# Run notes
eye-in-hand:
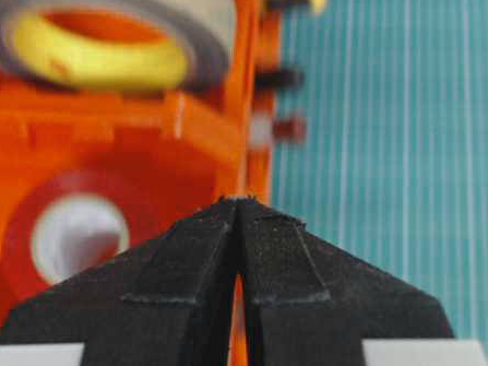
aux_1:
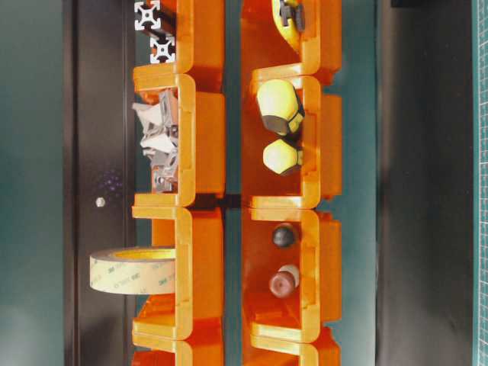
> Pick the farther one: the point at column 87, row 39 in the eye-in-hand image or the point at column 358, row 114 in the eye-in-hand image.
point at column 358, row 114 in the eye-in-hand image
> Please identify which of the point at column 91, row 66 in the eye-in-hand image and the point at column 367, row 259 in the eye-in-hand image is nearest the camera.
point at column 91, row 66 in the eye-in-hand image
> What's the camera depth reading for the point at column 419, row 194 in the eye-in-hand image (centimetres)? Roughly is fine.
56
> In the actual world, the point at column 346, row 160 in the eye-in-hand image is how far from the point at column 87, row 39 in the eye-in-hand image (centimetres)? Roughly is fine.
29
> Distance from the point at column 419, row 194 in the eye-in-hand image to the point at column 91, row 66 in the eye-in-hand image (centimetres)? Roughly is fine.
31
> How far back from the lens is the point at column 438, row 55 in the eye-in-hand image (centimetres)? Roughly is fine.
60
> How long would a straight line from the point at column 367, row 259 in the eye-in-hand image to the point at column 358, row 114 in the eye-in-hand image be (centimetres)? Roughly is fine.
13
